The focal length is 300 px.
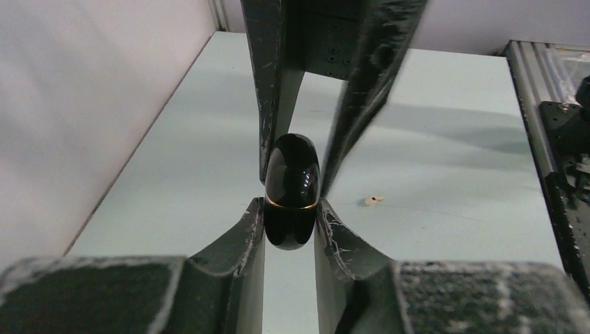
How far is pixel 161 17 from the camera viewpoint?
59.2 centimetres

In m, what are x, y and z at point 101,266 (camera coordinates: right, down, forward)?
(-0.023, 0.012, 0.035)

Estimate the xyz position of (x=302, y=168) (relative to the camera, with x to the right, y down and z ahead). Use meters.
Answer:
(0.002, 0.000, 0.128)

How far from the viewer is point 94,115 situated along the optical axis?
0.473 m

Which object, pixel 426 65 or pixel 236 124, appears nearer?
pixel 236 124

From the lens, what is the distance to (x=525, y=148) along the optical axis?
526 millimetres

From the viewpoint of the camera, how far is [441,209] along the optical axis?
18.31 inches

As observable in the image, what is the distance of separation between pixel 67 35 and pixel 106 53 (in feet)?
0.213

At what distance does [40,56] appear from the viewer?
1.259 ft

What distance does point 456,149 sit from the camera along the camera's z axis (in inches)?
20.87

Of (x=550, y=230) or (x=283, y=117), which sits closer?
(x=283, y=117)

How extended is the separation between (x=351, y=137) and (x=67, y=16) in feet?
1.550

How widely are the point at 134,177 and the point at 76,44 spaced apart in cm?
22.1

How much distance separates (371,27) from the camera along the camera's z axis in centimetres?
12.0

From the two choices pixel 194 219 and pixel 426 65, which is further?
pixel 426 65

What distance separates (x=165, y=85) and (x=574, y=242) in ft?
2.487

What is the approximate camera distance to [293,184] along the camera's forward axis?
0.124m
